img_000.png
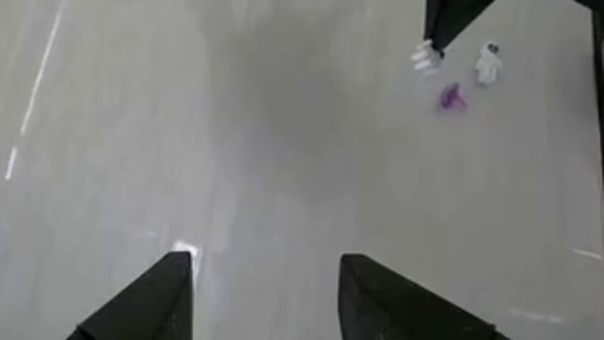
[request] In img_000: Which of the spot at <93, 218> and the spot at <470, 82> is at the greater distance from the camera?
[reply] the spot at <470, 82>
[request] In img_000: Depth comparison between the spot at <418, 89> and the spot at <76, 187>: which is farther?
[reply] the spot at <418, 89>
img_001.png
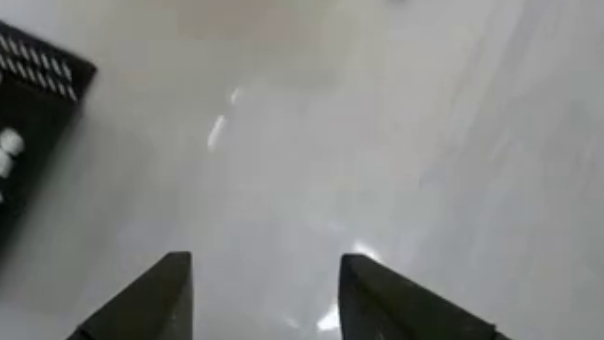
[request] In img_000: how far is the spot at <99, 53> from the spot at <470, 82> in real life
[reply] approximately 28.2 cm
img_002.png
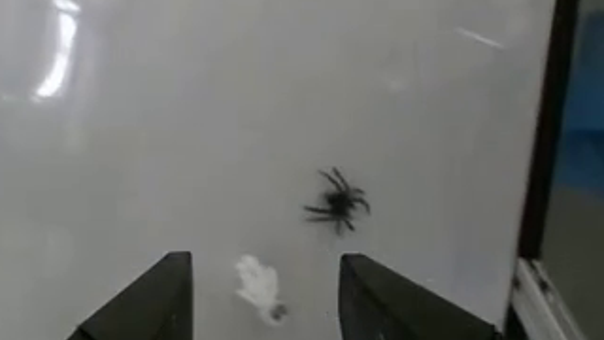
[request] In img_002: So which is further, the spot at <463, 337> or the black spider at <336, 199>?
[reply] the black spider at <336, 199>
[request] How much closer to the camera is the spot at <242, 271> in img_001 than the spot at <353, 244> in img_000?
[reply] 6.3 cm
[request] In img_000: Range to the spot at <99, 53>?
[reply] approximately 38.7 cm
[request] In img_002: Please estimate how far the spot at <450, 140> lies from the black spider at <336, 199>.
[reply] approximately 7.8 cm
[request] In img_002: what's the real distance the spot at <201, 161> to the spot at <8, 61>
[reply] approximately 8.9 cm
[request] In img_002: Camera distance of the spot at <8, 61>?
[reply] approximately 22.0 cm
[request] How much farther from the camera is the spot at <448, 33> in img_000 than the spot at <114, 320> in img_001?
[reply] 31.0 cm
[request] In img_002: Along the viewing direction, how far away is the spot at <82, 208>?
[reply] approximately 23.9 cm
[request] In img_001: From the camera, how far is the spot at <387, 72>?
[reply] approximately 39.6 cm
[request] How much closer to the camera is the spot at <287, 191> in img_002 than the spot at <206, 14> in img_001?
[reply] 9.9 cm
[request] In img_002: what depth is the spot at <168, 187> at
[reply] approximately 25.8 cm
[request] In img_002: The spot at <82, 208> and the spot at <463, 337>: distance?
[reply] approximately 19.5 cm
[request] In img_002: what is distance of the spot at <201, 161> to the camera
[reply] approximately 26.5 cm
